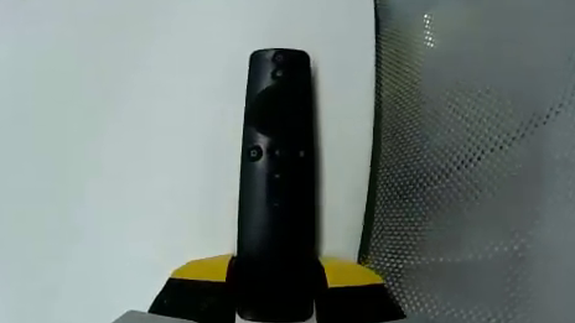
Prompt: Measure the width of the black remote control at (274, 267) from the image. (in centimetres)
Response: 3.4

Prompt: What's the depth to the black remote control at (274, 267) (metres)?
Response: 0.099

